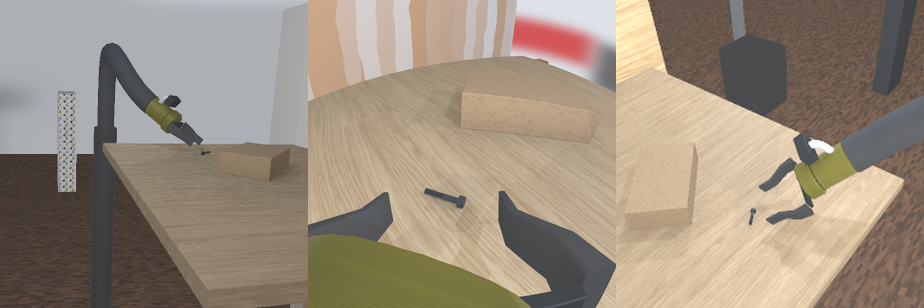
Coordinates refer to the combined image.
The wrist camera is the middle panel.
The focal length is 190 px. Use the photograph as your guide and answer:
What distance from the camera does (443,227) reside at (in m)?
0.147

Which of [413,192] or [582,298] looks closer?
[582,298]

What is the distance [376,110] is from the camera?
0.977 ft

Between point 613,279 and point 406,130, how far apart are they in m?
0.291

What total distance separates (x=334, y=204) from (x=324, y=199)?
1.7cm

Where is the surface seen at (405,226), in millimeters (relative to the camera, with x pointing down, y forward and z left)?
(60, 145, 48)

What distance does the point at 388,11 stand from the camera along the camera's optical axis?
417 mm

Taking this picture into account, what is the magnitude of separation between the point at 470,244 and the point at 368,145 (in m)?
0.176

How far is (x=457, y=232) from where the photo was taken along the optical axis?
0.472ft

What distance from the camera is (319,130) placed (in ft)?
0.831

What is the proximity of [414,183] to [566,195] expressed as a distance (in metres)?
0.156

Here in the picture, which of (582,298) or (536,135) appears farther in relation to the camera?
(536,135)

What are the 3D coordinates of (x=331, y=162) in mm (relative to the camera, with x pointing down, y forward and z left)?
(10, 199, 163)

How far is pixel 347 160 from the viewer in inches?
7.98

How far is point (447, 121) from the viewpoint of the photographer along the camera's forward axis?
0.897 feet

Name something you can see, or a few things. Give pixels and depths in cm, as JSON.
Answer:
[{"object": "bolt", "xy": [447, 198], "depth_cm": 16.1}]

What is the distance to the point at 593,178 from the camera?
0.626 feet
